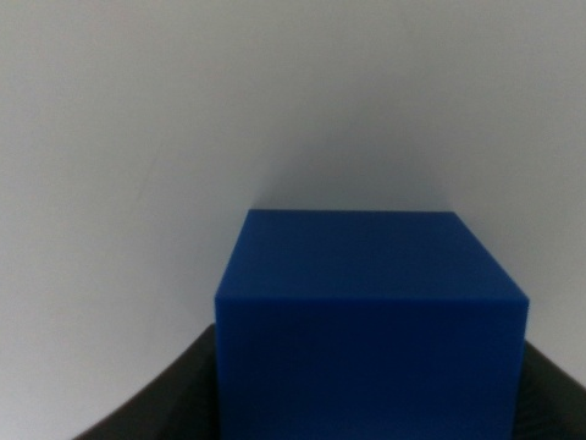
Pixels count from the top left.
- What is the Euclidean distance between the point at (55, 139) and the blue cube @ (368, 311)?
[A] 4 inches
[B] 9 inches
- [A] 4 inches
- Estimate depth: the blue cube @ (368, 311).
[A] 15 inches
[B] 4 inches
[C] 7 inches
- [B] 4 inches
- Report the depth value at the point at (55, 139).
[A] 4 inches
[B] 10 inches
[C] 6 inches
[D] 2 inches
- [C] 6 inches
